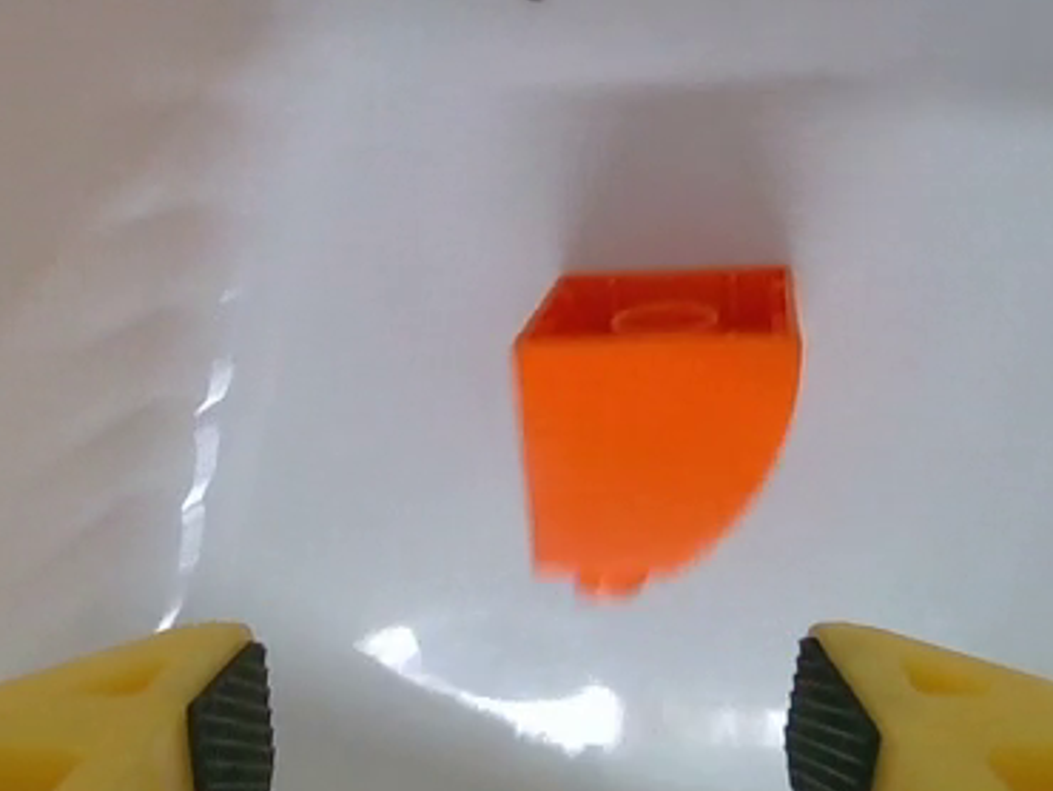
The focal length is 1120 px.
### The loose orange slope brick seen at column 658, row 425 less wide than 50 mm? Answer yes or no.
yes

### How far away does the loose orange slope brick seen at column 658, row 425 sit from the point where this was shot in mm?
It's about 119 mm away.

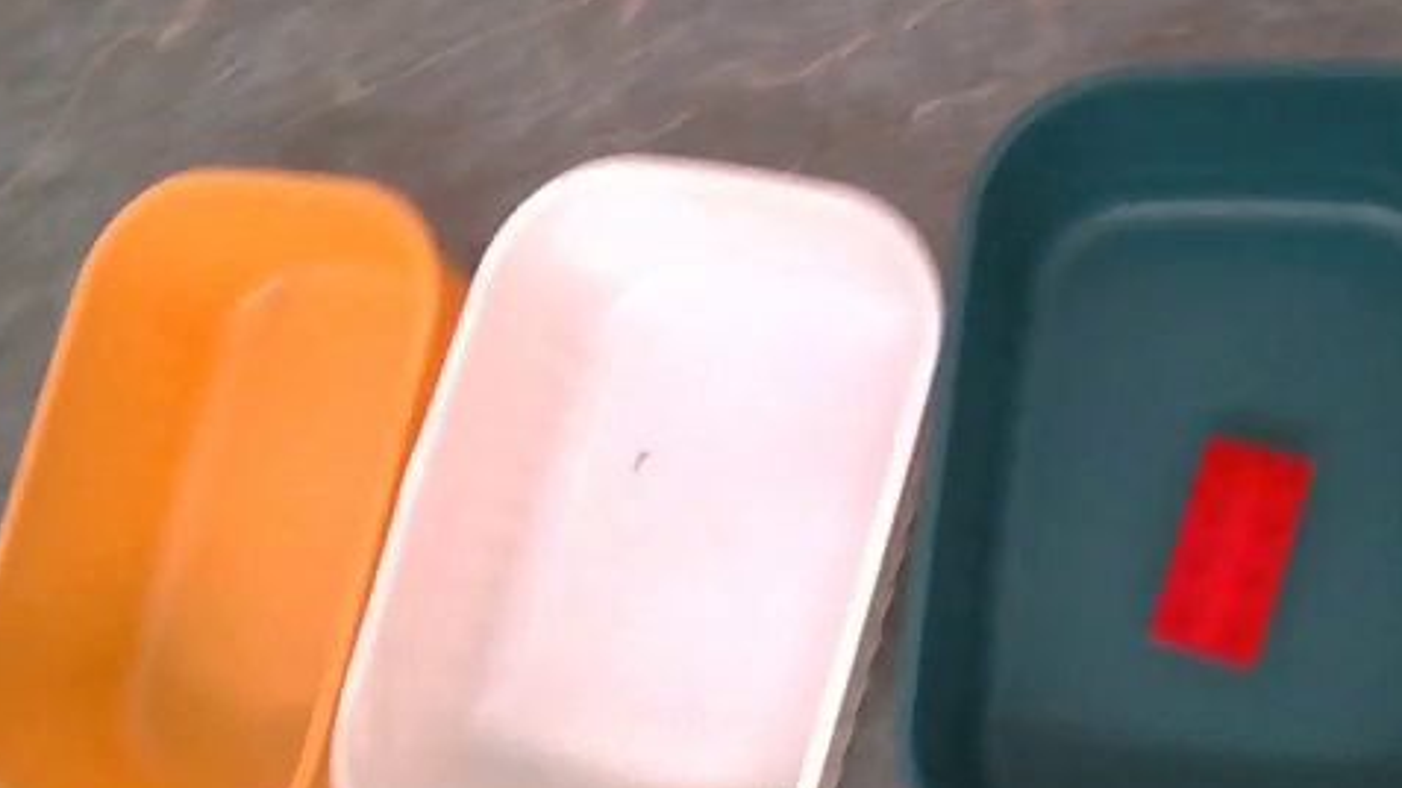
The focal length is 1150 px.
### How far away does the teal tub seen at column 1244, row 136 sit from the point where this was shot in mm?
It's about 351 mm away.

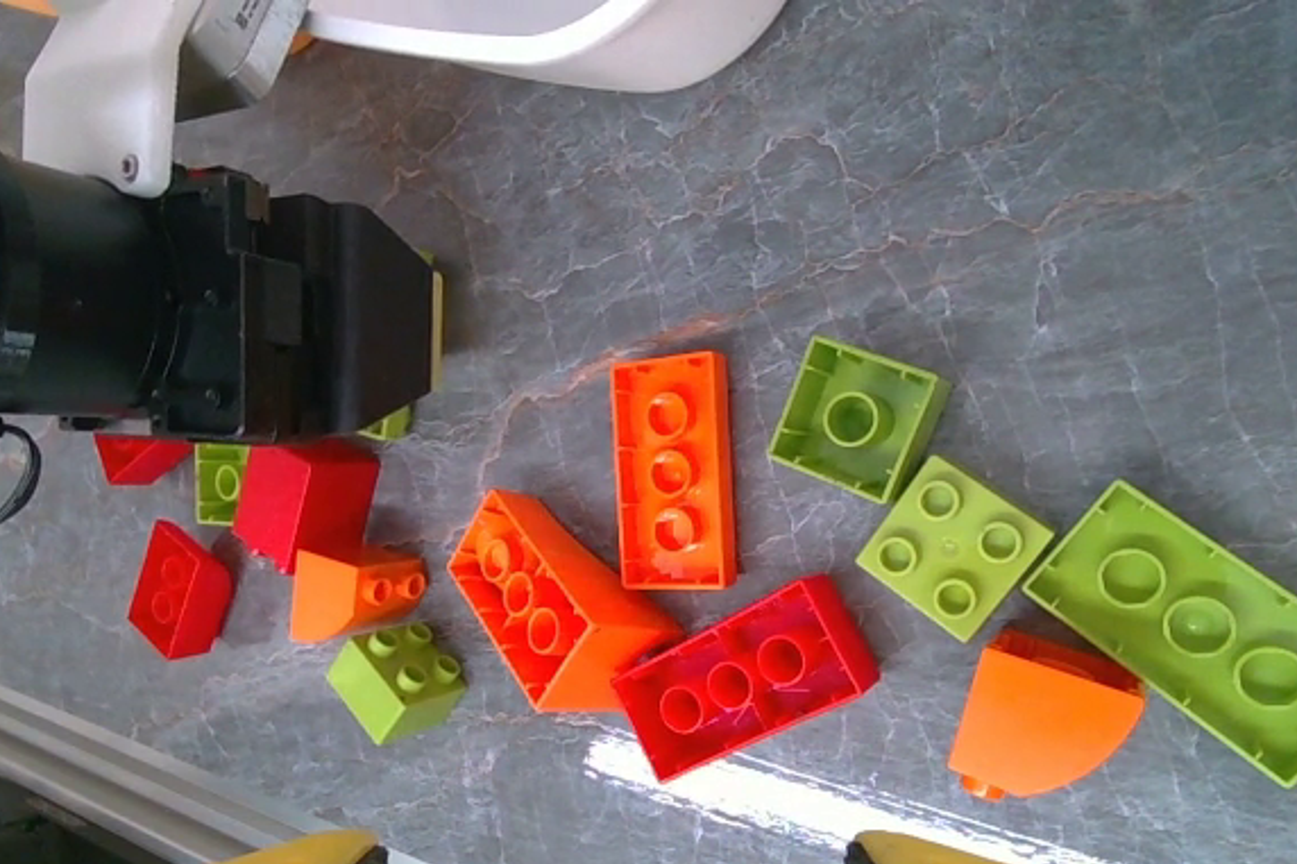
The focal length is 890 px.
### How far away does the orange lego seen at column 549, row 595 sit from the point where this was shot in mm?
It's about 252 mm away.

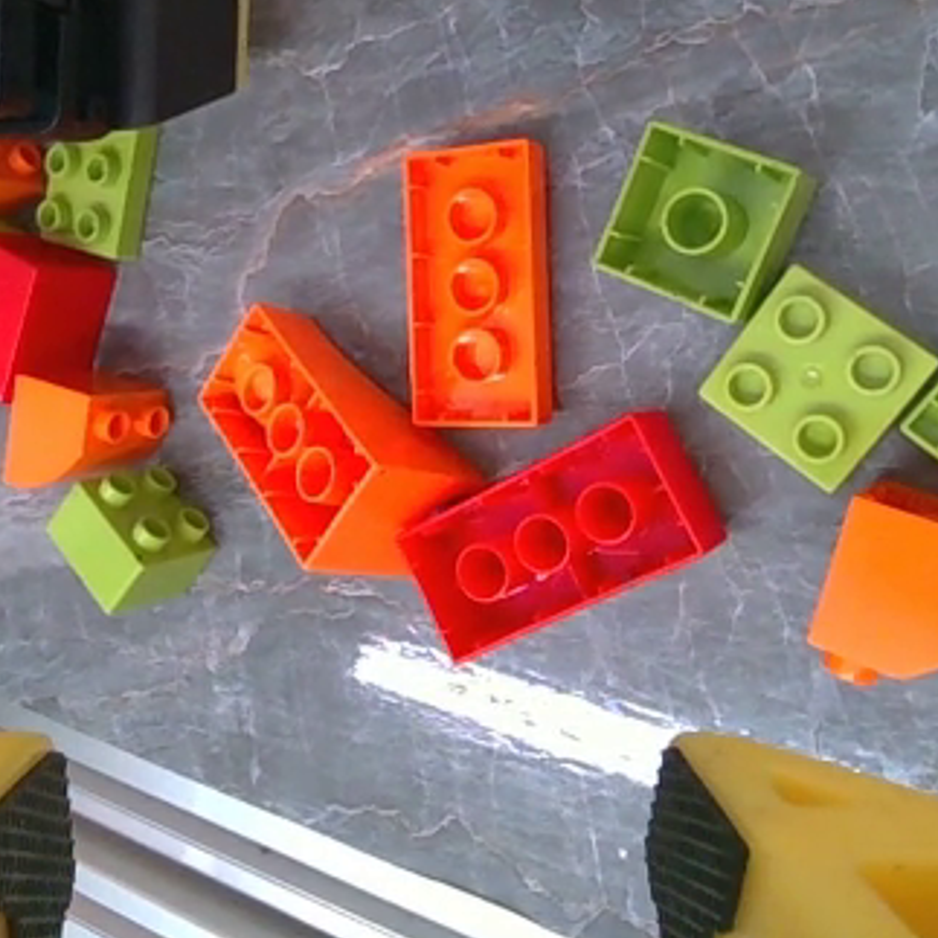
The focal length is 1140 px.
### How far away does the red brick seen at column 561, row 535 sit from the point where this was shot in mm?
It's about 245 mm away.

